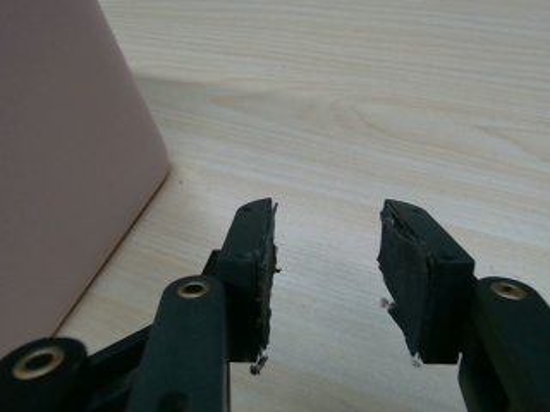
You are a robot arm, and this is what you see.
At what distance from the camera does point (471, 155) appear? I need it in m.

Estimated at 0.19 m.

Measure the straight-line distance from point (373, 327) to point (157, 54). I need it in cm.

My estimate is 24 cm.

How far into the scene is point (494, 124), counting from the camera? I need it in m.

0.20 m.

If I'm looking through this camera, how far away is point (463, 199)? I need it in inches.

Close to 7 in.

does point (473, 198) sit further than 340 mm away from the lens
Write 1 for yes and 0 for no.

0

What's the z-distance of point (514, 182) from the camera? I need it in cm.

Close to 18 cm.

